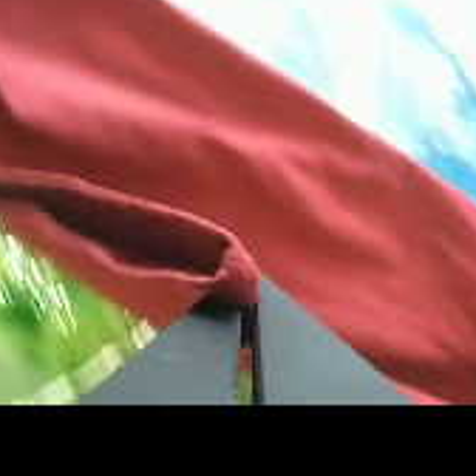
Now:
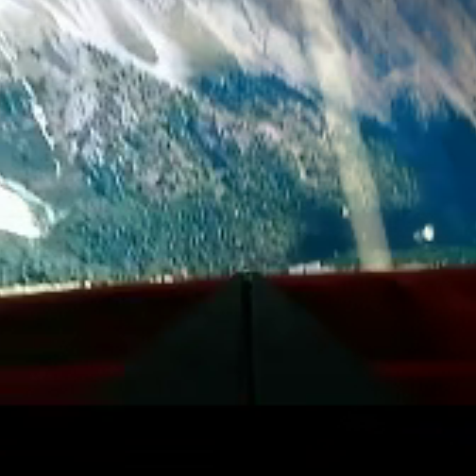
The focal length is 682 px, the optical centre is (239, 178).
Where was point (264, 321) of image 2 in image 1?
on the gripper
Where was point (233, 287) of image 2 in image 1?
on the gripper
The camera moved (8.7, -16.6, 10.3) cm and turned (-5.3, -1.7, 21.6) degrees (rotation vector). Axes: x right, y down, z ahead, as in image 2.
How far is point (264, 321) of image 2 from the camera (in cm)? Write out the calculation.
In image 1: it moves with the camera, so can't triangulate
Estimated depth ≈ 14.3 cm
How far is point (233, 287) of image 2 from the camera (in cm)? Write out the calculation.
In image 1: it moves with the camera, so can't triangulate
Estimated depth ≈ 16.6 cm
